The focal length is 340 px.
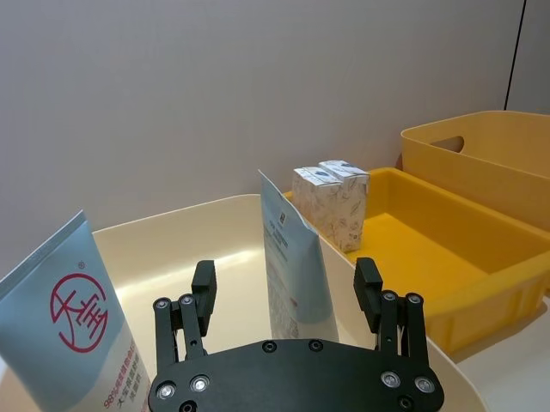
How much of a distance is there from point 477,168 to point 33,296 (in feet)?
1.241

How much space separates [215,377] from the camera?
0.403 feet

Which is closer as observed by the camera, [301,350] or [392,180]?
[301,350]

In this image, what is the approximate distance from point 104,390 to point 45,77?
0.929 ft

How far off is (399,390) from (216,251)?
0.332 metres

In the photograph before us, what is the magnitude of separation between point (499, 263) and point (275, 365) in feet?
1.013

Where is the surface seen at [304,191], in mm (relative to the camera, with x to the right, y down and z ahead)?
(34, -18, 379)

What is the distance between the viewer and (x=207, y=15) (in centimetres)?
33.4

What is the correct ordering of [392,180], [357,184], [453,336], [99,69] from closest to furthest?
[453,336] < [99,69] < [357,184] < [392,180]

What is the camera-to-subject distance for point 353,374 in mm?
118

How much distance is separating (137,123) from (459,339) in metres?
0.358

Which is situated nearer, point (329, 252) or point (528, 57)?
point (329, 252)

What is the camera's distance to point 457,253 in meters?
0.386

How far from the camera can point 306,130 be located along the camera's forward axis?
42.2 cm

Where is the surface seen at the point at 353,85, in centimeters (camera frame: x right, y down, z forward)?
(9.9, -15.3, 42.1)

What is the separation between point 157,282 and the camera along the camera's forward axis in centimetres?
39.7

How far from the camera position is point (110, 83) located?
1.074 ft

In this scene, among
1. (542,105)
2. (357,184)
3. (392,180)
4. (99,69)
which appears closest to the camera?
(99,69)

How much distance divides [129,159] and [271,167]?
165 mm

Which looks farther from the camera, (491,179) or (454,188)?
(454,188)

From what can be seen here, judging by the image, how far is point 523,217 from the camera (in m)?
0.315

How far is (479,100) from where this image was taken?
506 mm

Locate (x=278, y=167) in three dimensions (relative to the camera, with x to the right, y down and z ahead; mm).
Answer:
(5, -50, 428)
